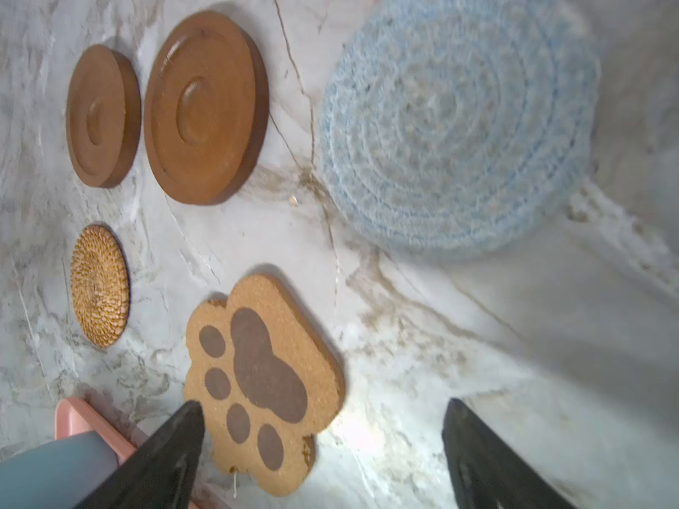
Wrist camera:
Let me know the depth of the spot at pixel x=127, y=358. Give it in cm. 24.5
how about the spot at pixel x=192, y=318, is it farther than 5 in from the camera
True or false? True.
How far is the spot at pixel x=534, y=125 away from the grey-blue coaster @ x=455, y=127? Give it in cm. 2.5
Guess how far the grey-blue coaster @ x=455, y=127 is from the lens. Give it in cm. 11.3
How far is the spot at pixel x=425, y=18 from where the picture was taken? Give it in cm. 11.6
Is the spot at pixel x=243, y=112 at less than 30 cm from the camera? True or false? True.
